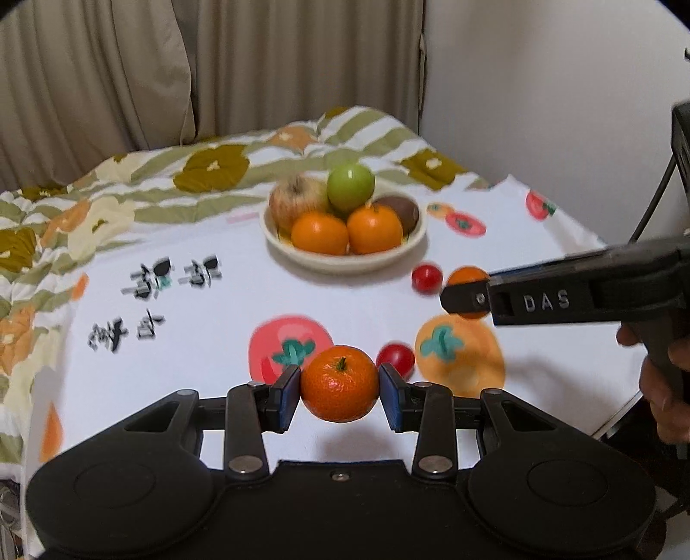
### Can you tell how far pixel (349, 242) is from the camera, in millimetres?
roughly 344 millimetres

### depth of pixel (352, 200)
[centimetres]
roughly 33.5 centimetres

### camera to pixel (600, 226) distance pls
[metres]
roughly 0.672 metres

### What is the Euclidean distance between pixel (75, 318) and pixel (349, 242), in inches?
roughly 13.6 inches

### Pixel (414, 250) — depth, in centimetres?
roughly 37.8 centimetres

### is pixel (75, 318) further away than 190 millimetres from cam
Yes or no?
yes

